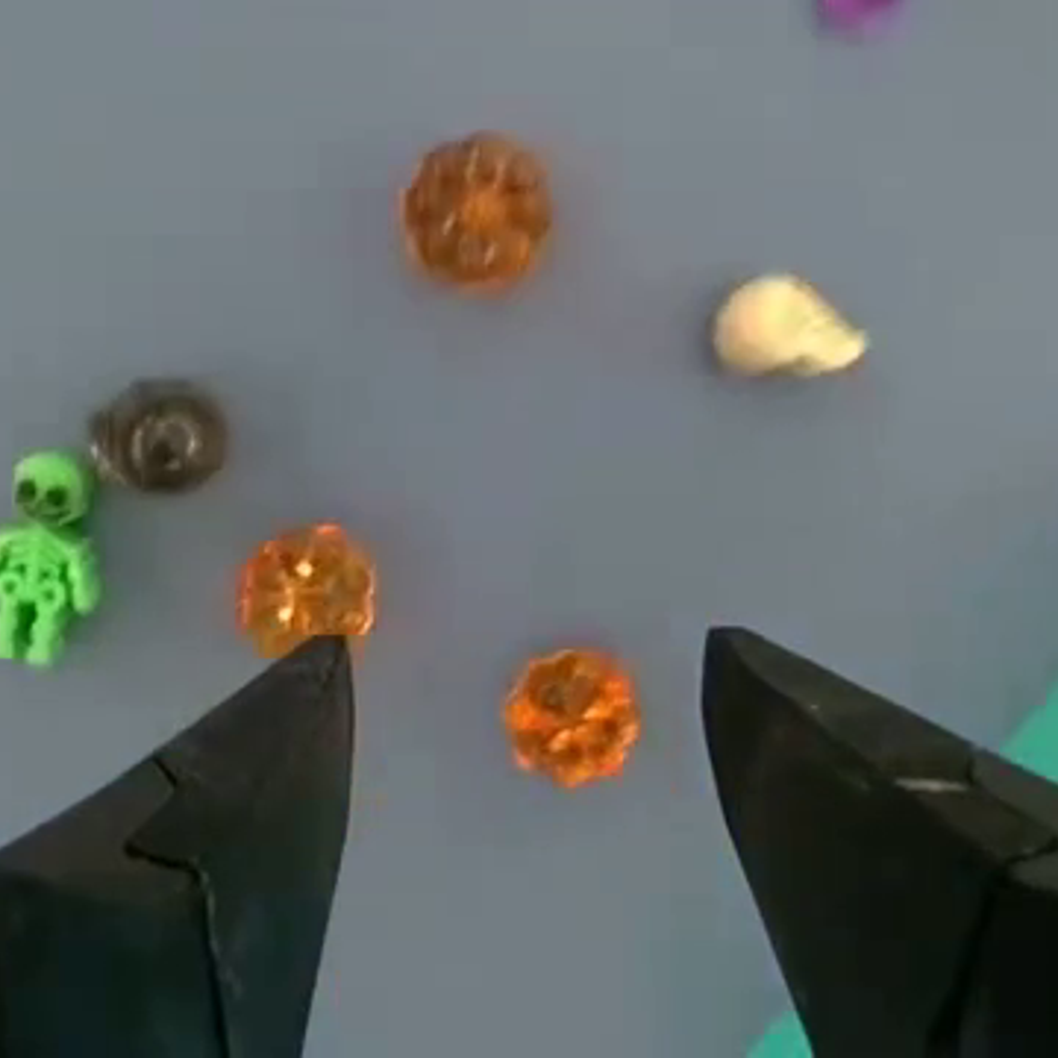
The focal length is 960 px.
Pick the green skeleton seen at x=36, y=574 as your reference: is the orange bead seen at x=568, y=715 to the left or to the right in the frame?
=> right
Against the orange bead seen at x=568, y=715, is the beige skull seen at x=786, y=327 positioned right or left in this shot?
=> right
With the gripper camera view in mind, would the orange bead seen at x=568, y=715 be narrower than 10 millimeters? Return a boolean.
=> False
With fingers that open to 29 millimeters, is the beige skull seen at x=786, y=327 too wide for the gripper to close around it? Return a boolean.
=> False
